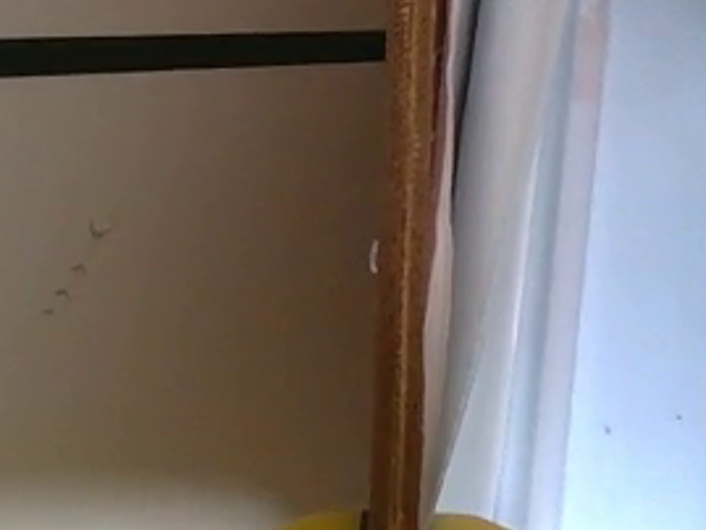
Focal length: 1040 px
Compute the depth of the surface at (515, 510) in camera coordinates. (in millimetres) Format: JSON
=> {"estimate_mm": 138}
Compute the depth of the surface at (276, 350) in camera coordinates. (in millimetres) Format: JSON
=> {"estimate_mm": 128}
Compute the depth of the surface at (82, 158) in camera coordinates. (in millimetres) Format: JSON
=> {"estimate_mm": 111}
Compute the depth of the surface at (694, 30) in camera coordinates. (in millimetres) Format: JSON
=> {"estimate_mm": 154}
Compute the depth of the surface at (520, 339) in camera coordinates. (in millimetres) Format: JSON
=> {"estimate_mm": 137}
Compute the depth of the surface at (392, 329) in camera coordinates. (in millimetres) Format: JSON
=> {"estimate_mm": 71}
